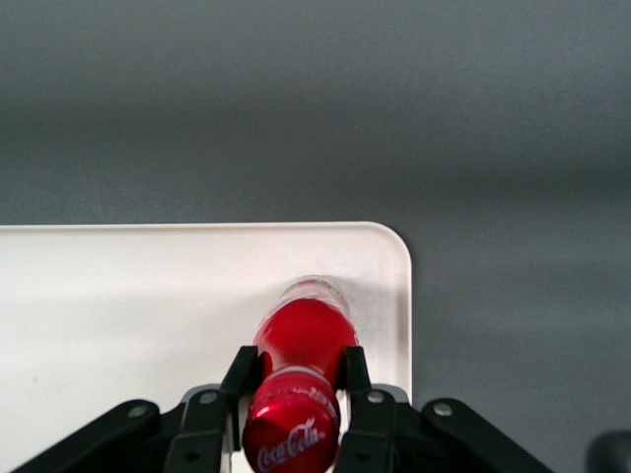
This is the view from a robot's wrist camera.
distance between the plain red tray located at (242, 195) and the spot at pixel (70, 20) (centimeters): Not found.
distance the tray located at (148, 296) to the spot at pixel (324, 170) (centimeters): 17.3
